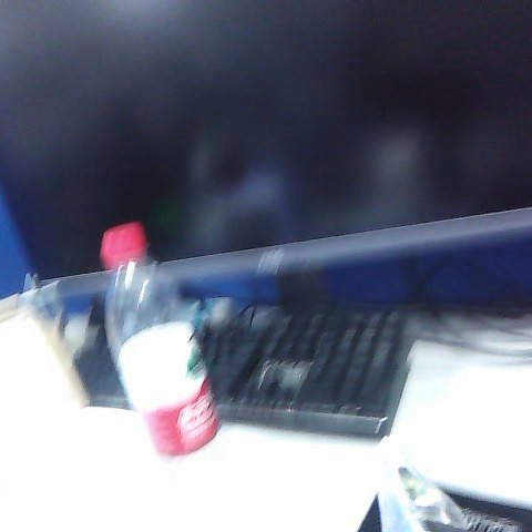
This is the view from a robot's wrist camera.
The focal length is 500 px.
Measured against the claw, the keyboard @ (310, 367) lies right.
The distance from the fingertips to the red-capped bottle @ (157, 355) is 30.0cm.
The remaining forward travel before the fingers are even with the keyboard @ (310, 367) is 29.6cm.
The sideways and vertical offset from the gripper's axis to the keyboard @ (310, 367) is 8.1cm right and 25.1cm down.
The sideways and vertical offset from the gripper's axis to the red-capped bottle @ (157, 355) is 5.0cm left and 18.3cm down.
